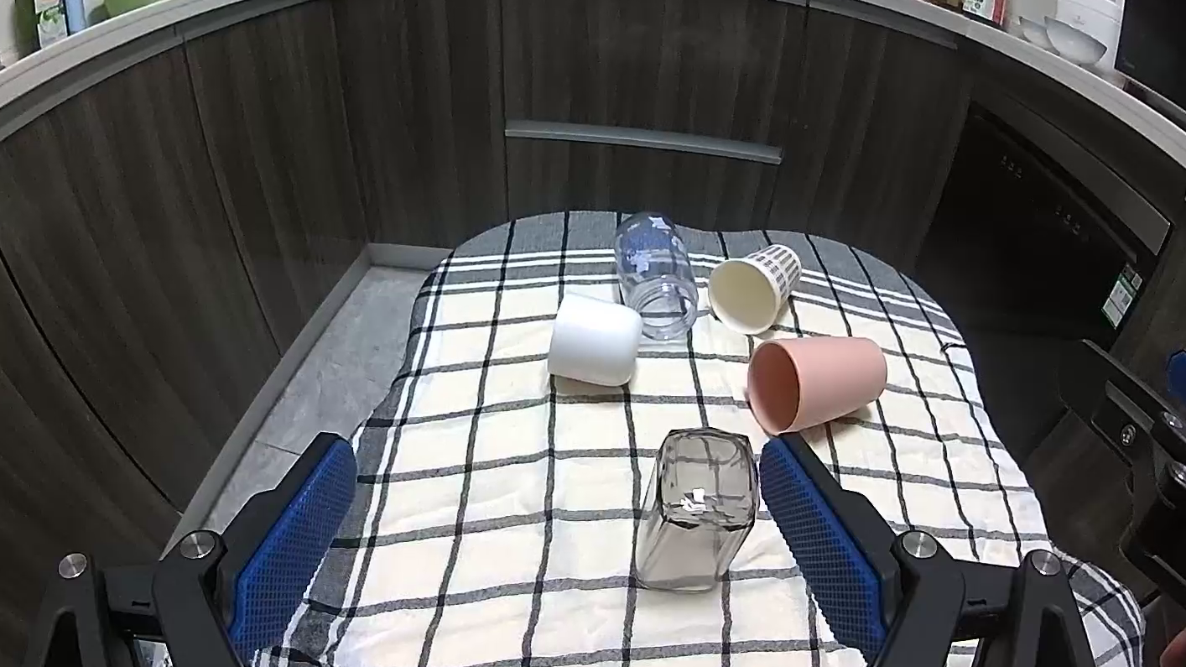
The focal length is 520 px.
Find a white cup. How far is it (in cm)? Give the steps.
Location: (594, 344)
Opposite edges: (552, 332), (636, 350)
Span in the image = sqrt((636 - 552)^2 + (350 - 332)^2) = 86 px
True span: about 6.4 cm
Depth = focal length * true span / span in the image = 520 * 6.4 / 86 = 38.7 cm
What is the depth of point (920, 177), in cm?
92.3
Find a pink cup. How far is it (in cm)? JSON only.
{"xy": [803, 382], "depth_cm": 33.1}
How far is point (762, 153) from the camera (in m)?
0.989
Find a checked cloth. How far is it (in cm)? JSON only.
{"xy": [477, 650], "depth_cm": 24.3}
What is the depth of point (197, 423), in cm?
69.5
